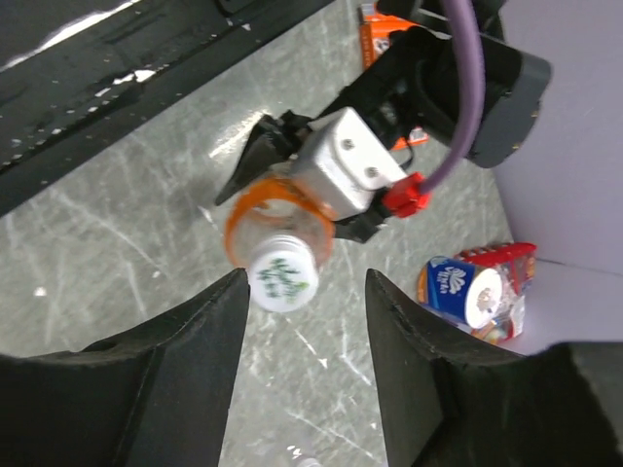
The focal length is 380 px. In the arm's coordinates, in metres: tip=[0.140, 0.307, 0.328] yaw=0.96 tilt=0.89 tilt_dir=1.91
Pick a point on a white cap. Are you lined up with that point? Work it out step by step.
White cap: at (282, 271)
Spot straight below the gripper: (280, 267)
Offset right in the picture ≈ 0.001 m
Offset up in the picture ≈ -0.002 m
Picture right, in the arm's axes = (cos(yaw), sin(yaw)) = (cos(0.96), sin(0.96)) = (0.574, 0.819)
Picture up, in the arm's axes = (-sin(yaw), cos(yaw)) = (-0.819, 0.574)
Move = offset right × picture right + offset up × picture up = 0.001 × (0.574, 0.819) + (-0.002) × (-0.819, 0.574) = (0.002, 0.000) m
Target = tip + move = (0.140, 0.307) + (0.002, 0.000) = (0.142, 0.307) m
Length of the move = √(0.002² + 0.000²) = 0.002 m
Lined up (within 0.02 m)? 0.002 < 0.02, so yes
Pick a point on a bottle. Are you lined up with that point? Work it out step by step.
Bottle: at (277, 233)
Spot straight below the gripper: (280, 267)
Offset right in the picture ≈ 0.010 m
Offset up in the picture ≈ 0.012 m
Picture right, in the arm's axes = (cos(yaw), sin(yaw)) = (cos(0.96), sin(0.96)) = (0.574, 0.819)
Picture up, in the arm's axes = (-sin(yaw), cos(yaw)) = (-0.819, 0.574)
Move = offset right × picture right + offset up × picture up = 0.010 × (0.574, 0.819) + 0.012 × (-0.819, 0.574) = (-0.004, 0.015) m
Target = tip + move = (0.140, 0.307) + (-0.004, 0.015) = (0.136, 0.322) m
Length of the move = √((-0.004)² + 0.015²) = 0.016 m
Lined up (within 0.02 m)? 0.016 < 0.02, so yes
